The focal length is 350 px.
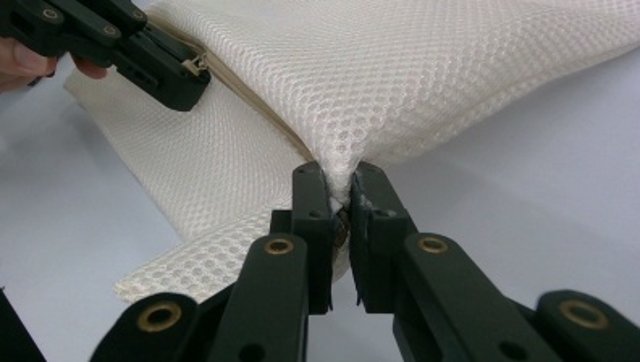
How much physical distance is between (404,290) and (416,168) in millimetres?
112

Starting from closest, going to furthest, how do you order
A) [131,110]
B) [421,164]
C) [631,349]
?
1. [631,349]
2. [421,164]
3. [131,110]

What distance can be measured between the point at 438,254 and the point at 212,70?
165 millimetres

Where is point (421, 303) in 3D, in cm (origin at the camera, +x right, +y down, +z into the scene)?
(1.8, 2.2, 6.4)

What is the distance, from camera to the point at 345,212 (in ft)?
0.342

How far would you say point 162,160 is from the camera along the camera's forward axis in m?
0.200

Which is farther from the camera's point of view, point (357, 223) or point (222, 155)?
point (222, 155)

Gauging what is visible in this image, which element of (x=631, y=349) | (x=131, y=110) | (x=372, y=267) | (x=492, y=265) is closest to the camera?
(x=631, y=349)

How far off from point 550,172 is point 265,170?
130 mm

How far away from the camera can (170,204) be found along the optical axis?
18.5 centimetres

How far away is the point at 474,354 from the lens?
0.047 metres

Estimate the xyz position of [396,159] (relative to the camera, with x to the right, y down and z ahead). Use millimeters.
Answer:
(29, -8, 134)

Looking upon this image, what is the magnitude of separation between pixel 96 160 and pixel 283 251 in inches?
9.42

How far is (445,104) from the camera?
0.129 meters

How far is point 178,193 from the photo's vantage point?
0.185 meters

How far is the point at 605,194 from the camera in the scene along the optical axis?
15.0 centimetres

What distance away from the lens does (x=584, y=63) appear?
16.6 centimetres

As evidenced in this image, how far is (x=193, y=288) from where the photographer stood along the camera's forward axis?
9.1cm

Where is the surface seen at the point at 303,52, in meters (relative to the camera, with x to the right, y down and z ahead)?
(-0.008, -0.060, 0.163)

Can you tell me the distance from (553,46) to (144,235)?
232 millimetres

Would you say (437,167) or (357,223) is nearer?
(357,223)

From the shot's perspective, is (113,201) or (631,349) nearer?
(631,349)
